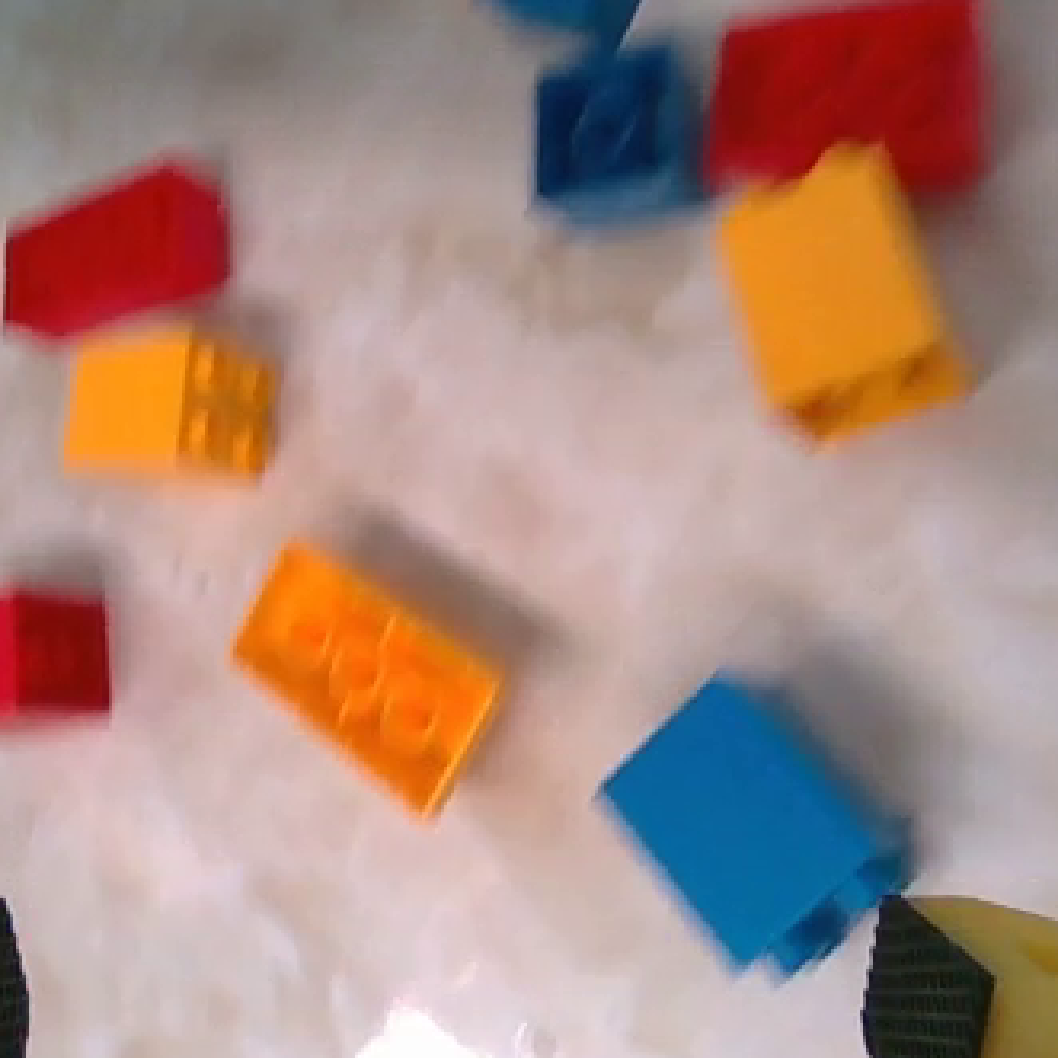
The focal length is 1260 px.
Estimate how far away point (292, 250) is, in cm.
32.6
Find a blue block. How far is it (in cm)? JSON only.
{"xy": [755, 823], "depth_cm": 20.5}
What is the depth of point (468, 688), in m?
0.251
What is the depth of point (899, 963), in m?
0.089
